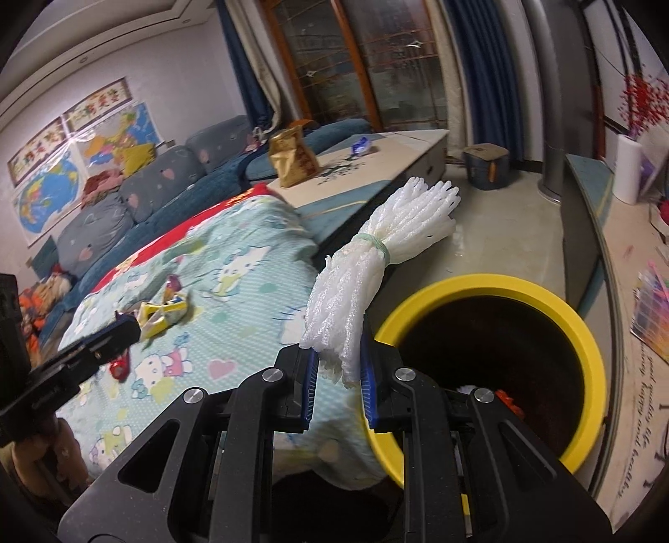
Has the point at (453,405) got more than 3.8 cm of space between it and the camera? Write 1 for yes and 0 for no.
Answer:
1
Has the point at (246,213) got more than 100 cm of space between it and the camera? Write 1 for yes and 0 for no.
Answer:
0
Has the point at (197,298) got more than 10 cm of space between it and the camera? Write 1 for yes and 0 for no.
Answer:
1
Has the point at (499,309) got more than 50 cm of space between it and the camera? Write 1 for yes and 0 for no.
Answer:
0
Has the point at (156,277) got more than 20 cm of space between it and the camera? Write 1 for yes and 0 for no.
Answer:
1
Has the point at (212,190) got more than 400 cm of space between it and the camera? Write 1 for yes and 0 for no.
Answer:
0
